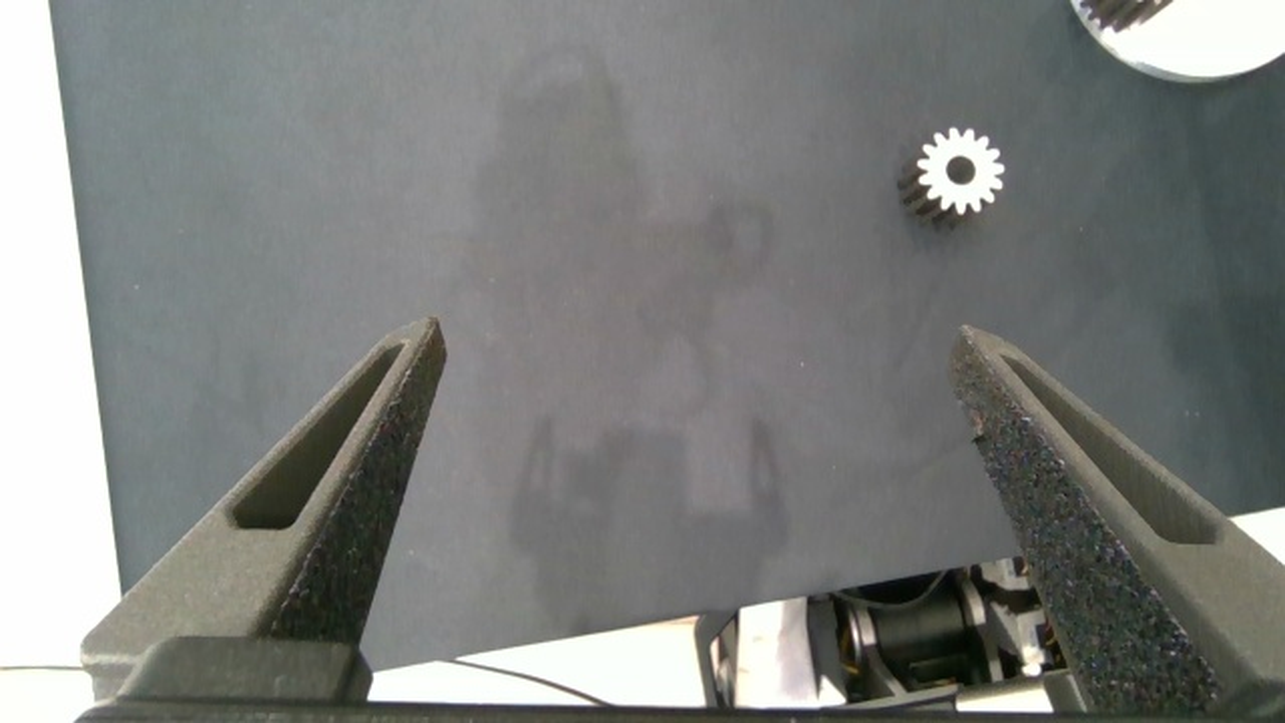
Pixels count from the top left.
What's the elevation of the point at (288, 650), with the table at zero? The point at (288, 650) is 26.7 cm above the table.
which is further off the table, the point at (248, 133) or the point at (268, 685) Of the point at (248, 133) and the point at (268, 685), the point at (268, 685) is higher.
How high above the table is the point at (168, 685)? The point at (168, 685) is 27.0 cm above the table.
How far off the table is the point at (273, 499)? The point at (273, 499) is 24.7 cm above the table.
